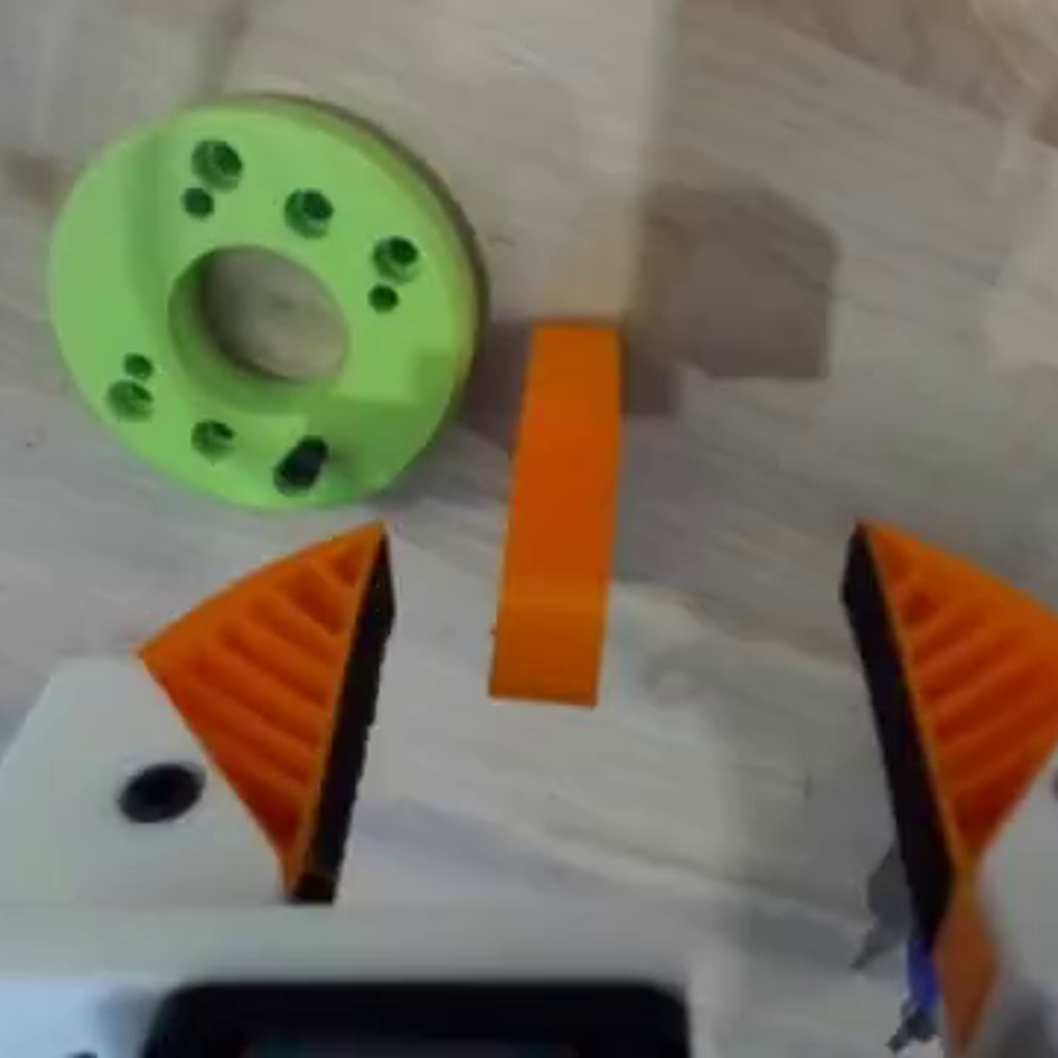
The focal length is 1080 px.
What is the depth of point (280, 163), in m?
0.208
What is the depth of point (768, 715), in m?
0.300
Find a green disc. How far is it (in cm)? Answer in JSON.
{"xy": [254, 174], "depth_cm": 20.9}
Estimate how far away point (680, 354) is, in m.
0.249
